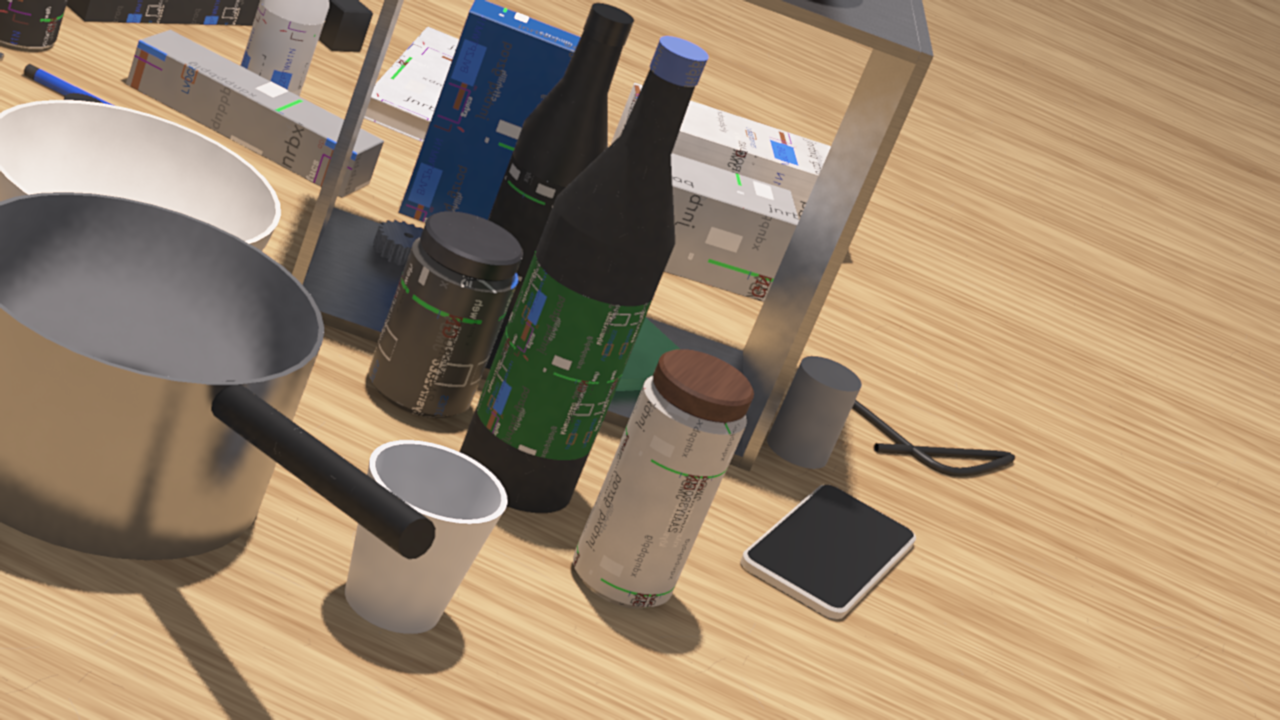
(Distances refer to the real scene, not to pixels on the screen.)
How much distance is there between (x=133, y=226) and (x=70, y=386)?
192 mm

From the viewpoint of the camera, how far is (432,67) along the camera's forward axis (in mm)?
2069

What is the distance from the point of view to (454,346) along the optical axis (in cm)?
155.8

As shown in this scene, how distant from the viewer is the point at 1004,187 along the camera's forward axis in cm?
239.0

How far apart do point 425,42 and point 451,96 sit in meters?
0.327

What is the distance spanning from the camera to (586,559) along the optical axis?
1.469m

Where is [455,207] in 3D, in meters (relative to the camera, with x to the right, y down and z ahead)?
(-0.136, -0.112, 1.836)

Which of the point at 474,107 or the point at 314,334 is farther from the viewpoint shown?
the point at 474,107

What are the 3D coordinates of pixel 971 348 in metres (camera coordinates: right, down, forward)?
(0.267, -0.009, 2.010)

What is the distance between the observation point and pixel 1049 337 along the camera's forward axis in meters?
2.092

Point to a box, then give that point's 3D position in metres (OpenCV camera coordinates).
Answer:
[484, 109], at (-0.112, -0.181, 1.802)

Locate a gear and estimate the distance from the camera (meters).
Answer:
[396, 240], 1.744 meters

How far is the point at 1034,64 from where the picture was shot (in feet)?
9.182

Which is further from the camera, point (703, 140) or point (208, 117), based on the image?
point (703, 140)

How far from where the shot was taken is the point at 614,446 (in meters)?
1.644

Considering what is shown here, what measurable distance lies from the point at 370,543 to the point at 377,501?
146mm

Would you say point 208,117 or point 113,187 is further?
point 208,117

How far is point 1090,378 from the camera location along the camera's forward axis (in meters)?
2.046

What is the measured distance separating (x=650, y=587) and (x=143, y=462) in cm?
32.0
